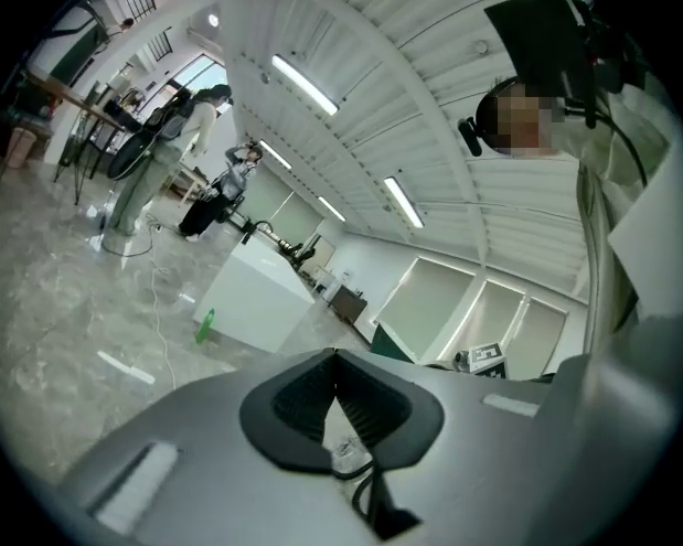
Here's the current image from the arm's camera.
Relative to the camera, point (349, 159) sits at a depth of 284 centimeters.
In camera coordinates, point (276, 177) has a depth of 415 centimeters.
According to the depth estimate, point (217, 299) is 94 centimeters from the camera.
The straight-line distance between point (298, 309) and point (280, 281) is 25 centimeters.
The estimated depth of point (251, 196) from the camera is 409 centimeters.
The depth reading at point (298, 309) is 123 centimeters.
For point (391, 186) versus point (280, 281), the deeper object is point (391, 186).
